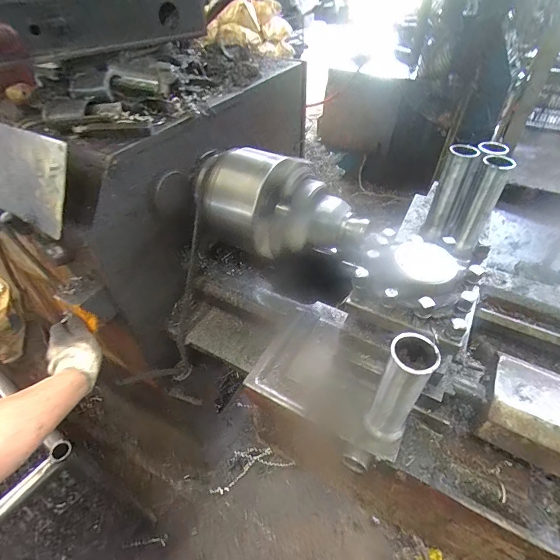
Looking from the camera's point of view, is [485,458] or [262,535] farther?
[262,535]

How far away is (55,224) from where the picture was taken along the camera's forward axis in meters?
0.51

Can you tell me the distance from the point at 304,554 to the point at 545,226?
96.25 inches

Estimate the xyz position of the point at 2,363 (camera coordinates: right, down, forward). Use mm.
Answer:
(-1213, 364, 1487)

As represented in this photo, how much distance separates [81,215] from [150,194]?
0.12m

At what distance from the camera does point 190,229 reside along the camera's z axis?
28.02 inches

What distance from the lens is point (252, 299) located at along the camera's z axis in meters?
0.71

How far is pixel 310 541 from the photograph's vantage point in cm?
111.3

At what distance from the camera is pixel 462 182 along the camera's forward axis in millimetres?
645

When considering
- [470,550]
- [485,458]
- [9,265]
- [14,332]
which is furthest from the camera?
[14,332]

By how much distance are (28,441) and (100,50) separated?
0.65m

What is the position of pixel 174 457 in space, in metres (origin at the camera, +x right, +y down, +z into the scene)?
(-0.389, 0.652, 1.250)

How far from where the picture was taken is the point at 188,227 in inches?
27.68

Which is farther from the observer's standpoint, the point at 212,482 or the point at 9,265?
the point at 212,482

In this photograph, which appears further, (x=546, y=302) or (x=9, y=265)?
(x=9, y=265)

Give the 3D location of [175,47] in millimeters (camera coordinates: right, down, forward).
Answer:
(-244, -544, 795)

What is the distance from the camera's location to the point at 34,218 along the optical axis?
0.54 m

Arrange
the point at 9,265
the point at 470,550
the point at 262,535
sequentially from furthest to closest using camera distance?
1. the point at 262,535
2. the point at 9,265
3. the point at 470,550

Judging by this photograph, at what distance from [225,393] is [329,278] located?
62.6 cm

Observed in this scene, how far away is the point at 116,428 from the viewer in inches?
53.70

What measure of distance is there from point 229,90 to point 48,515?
3.436 ft

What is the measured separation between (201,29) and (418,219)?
26.49 inches

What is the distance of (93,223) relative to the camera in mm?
561
